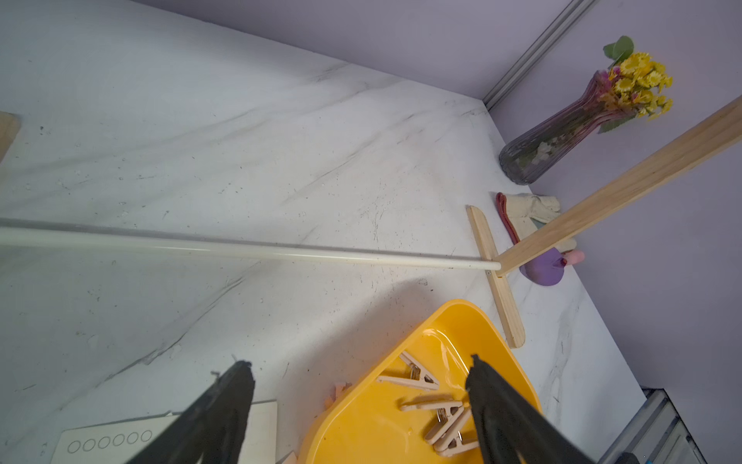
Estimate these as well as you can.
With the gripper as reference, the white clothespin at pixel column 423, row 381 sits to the right.
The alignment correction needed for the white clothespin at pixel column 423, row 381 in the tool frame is 6.4 cm right and 18.1 cm down.
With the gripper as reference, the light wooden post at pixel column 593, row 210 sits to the right.
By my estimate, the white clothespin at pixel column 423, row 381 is 28.5 cm from the camera.
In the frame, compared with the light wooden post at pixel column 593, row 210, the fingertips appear lower.
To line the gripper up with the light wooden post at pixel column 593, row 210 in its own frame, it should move 27.1 cm right and 3.2 cm down.
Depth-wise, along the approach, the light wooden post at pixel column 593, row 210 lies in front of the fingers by 22.1 cm.
